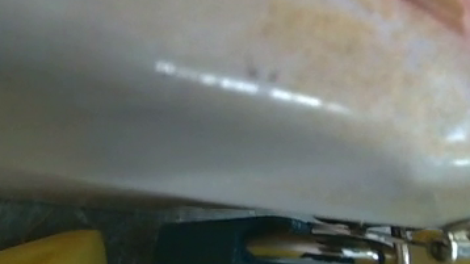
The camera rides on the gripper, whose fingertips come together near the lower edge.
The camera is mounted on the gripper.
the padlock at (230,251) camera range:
82 millimetres
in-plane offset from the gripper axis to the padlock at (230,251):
4 millimetres left / 10 millimetres up
